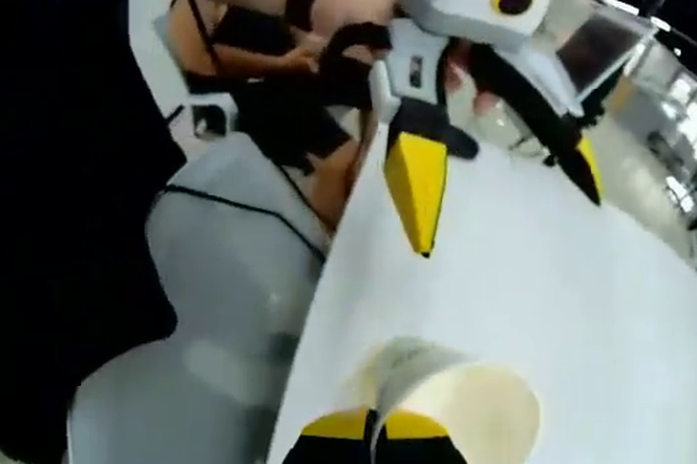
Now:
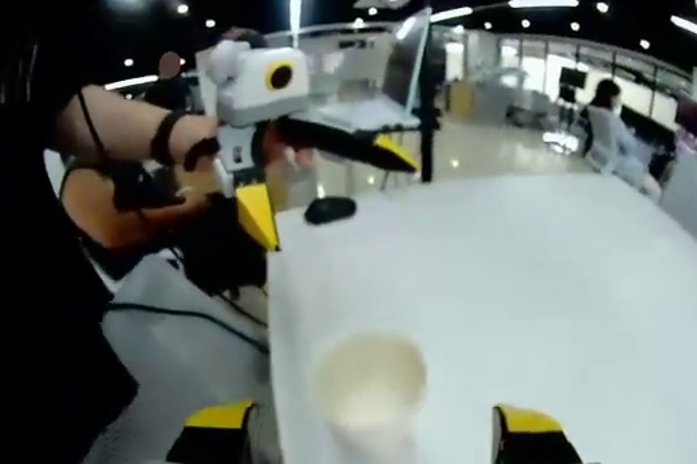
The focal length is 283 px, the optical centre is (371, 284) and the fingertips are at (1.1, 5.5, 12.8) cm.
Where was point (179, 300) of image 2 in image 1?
[254, 193]
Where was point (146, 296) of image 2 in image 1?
[217, 183]
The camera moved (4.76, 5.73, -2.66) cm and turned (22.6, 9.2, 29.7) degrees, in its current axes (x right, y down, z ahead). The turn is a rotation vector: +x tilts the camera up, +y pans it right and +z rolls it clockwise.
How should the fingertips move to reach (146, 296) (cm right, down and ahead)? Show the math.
Same point in image 1: (217, 183)
Lens distortion: large, but it mostly cancels out here
Without the rotation = (217, 183) rotated by (-22.6, -9.2, -29.7) degrees = (150, 400)
Parallax in y = 400 − 296 = 104 px
Pixels from centre = 400 − 284 = 116 px
Depth = (focal length × move down − pixels from centre × move ahead) / parallax = (283 × 5.73 − 116 × (-2.66)) / 104 = (1621.59 − (-308.56)) / 104 = 1930.15 / 104 = 18.6 cm
Right of the camera ≈ -19.4 cm
Down from the camera ≈ 1.0 cm
From the fingertips = (right, down, depth) − fingertips = (-19.4, 1.0, 18.6) − (1.1, 5.5, 12.8) = (-20.5, -4.5, 5.8) cm
Between the fingers? no
